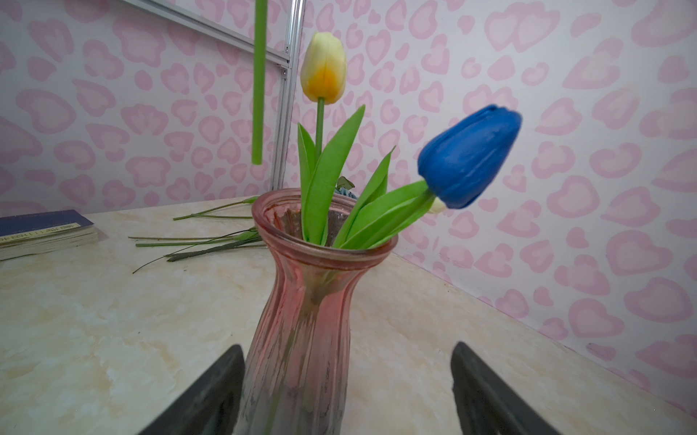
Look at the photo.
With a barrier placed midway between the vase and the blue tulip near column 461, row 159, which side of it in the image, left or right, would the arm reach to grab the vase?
left

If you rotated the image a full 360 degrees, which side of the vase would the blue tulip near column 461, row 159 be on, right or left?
right

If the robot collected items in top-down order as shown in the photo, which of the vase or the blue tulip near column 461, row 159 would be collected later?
the vase

